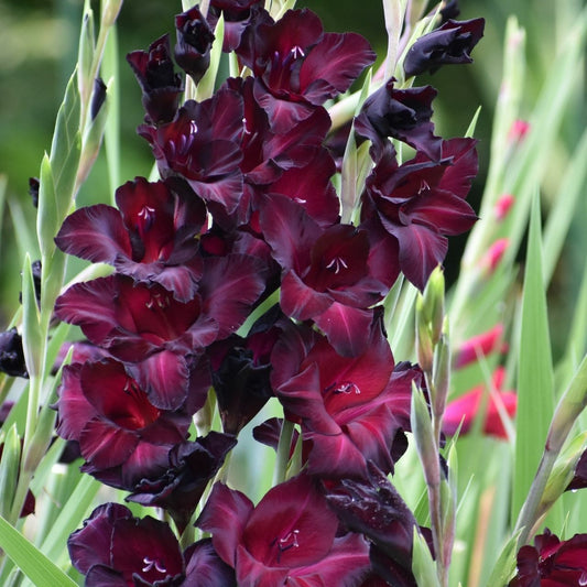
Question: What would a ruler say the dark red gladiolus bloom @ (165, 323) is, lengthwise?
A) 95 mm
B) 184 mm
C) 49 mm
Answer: A) 95 mm

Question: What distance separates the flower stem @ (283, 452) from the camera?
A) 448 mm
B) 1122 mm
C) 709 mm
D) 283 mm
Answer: C) 709 mm

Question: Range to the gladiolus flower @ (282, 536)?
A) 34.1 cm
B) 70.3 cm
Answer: B) 70.3 cm

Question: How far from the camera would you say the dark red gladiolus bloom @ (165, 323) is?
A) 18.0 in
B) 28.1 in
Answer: B) 28.1 in

